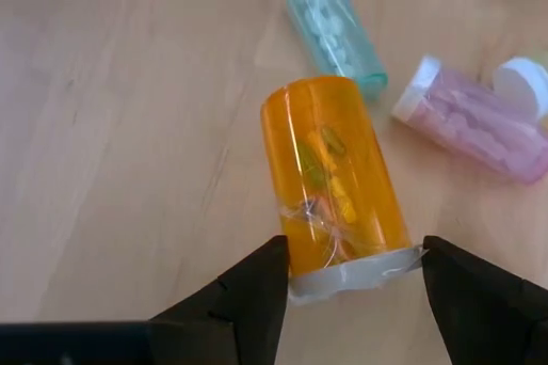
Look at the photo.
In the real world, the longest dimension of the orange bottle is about 58 mm.
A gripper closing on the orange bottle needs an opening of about 35 mm.
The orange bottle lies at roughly 101 mm from the camera.
